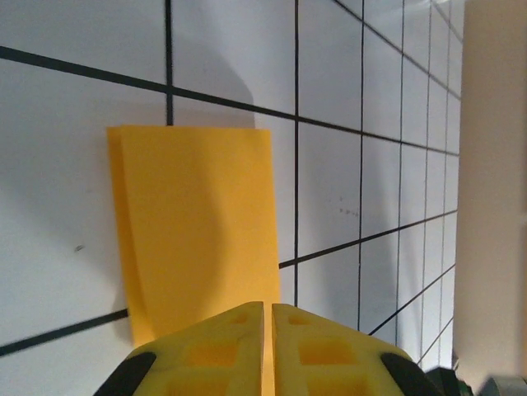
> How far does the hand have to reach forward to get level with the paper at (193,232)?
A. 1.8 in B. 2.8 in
B
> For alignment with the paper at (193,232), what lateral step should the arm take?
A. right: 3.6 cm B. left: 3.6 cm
B
